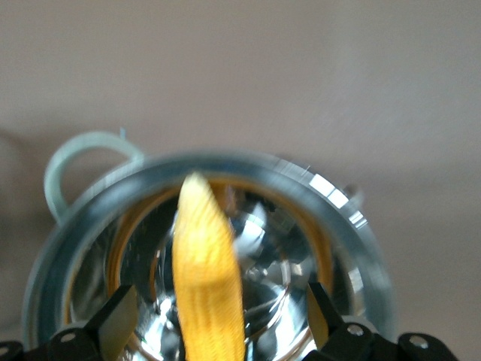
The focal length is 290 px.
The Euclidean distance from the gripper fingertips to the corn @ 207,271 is 37 mm.
